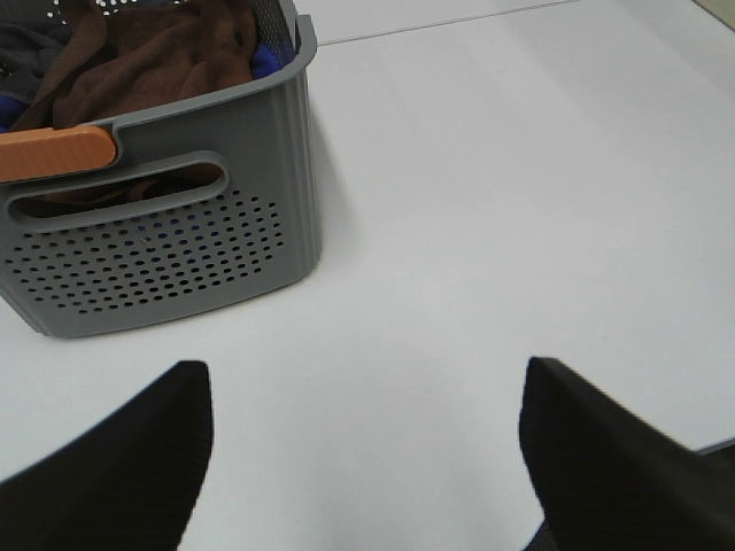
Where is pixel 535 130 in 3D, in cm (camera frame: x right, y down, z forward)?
(17.5, -12.4, 58.6)

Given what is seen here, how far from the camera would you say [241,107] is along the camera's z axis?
0.317 meters

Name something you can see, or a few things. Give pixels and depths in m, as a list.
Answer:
- dark grey-blue cloth (29,46): 0.530 m

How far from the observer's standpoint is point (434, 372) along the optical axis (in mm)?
406

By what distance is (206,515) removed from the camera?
34.7 centimetres

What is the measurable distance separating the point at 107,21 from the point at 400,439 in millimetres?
478

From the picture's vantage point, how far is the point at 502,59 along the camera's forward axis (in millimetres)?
677

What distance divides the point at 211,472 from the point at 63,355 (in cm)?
15.3

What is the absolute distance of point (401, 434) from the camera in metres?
0.377

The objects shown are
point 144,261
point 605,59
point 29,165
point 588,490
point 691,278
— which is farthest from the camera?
point 605,59

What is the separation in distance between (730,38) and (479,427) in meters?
0.616

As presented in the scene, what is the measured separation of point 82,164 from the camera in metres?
0.301

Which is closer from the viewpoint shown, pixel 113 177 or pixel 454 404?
pixel 113 177

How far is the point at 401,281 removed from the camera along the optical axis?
46.1 cm

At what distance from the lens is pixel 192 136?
12.50 inches

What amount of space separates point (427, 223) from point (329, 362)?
161mm

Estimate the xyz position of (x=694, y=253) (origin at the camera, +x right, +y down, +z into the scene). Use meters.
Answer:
(0.272, 0.002, 0.473)

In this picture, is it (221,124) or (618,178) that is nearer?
(221,124)
